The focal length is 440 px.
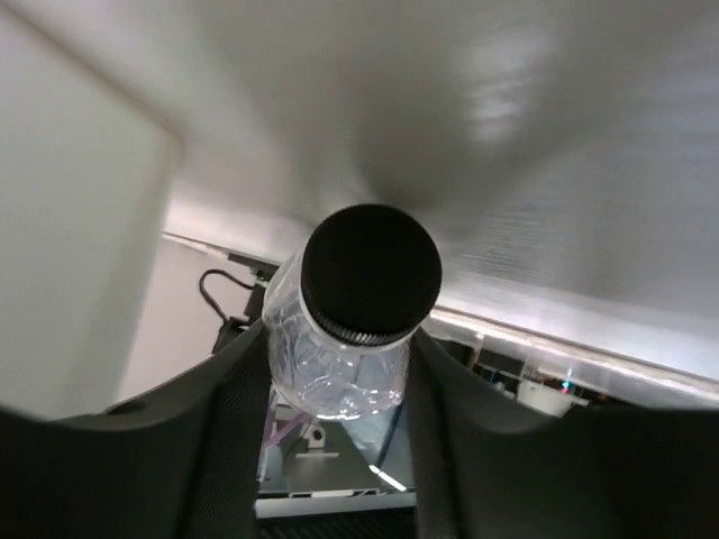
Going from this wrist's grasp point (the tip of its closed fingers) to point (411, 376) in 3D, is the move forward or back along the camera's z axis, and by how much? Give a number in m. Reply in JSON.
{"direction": "back", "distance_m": 0.038}

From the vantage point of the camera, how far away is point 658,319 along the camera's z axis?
0.370 ft

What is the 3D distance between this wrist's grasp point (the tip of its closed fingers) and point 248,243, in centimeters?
23.5

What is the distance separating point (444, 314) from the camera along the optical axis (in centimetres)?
31.3

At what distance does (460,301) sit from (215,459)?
171mm

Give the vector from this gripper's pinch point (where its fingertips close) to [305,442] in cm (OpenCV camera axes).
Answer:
(-12.6, 38.5, 90.6)

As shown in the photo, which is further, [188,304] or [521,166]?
[188,304]

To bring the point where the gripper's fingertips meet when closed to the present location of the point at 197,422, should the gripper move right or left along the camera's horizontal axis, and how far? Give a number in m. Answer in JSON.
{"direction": "left", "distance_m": 0.021}

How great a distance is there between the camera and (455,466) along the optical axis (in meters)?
0.06

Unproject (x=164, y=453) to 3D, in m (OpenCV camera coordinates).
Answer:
(-0.027, 0.025, 0.061)

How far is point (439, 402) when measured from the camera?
8.1 cm

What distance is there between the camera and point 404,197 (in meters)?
0.09

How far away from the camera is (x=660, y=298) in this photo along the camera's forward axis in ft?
0.31

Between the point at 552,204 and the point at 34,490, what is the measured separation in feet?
0.24

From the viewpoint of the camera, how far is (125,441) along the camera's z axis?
0.05 m

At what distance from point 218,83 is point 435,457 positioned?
7.2cm

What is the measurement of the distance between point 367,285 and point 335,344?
0.02 metres

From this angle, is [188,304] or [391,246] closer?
[391,246]

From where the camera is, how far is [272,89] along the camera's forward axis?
6.6 cm

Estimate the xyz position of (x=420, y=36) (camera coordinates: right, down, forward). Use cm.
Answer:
(0.6, -2.3, 4.3)

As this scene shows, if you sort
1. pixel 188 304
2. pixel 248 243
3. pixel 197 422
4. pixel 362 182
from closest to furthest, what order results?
pixel 197 422
pixel 362 182
pixel 248 243
pixel 188 304

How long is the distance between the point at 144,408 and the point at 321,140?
0.06m

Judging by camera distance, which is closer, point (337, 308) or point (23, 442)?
point (23, 442)

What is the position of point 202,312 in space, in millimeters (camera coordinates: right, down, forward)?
(-301, 70, 840)

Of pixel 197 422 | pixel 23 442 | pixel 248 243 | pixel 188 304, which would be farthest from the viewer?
pixel 188 304

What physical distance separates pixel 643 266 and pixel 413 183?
0.04m

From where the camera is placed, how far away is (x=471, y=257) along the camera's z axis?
4.82 inches
